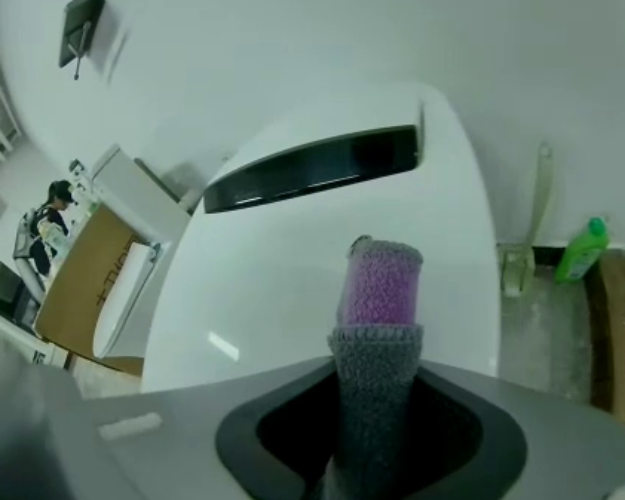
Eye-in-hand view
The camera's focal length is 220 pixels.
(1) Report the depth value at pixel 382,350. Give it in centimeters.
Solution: approx. 7.5 centimetres
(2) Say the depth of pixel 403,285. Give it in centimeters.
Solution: approx. 8.4 centimetres
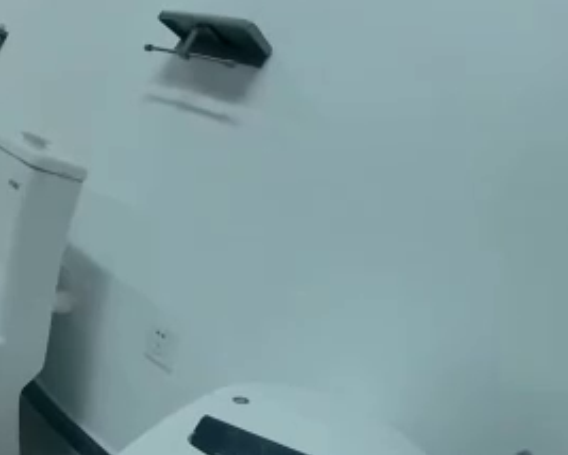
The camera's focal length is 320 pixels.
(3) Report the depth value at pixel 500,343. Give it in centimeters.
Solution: approx. 40.9 centimetres
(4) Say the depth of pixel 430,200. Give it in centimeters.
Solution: approx. 50.8 centimetres
